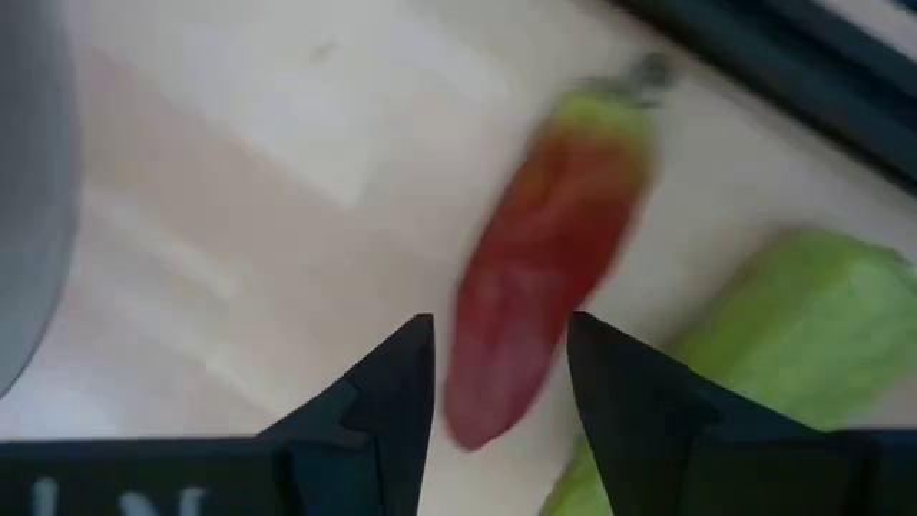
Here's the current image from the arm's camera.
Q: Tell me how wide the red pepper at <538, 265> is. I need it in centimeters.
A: 3.9 cm
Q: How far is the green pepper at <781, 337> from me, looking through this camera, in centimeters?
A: 11.9 cm
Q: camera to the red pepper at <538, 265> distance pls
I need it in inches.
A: 5.4 in
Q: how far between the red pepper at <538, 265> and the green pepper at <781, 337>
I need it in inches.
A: 2.6 in
